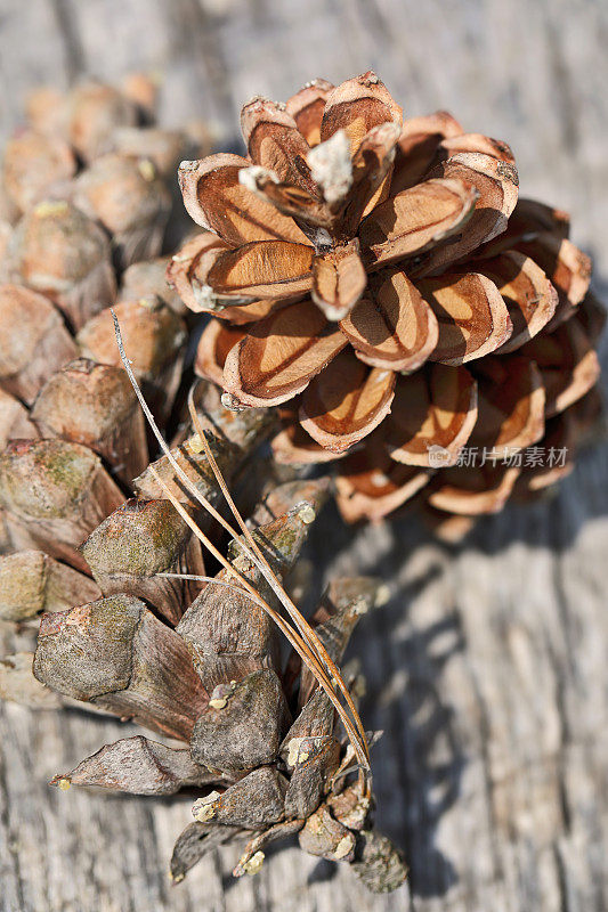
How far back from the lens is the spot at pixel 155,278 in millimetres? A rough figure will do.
171mm
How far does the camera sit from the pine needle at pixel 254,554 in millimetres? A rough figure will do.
150mm
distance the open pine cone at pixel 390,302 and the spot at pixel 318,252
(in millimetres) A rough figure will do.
11mm
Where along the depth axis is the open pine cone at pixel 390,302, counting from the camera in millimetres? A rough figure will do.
152mm
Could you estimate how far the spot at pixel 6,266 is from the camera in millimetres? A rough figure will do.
171mm
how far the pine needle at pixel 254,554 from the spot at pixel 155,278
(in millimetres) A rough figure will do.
46mm
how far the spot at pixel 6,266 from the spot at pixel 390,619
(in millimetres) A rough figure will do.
84mm
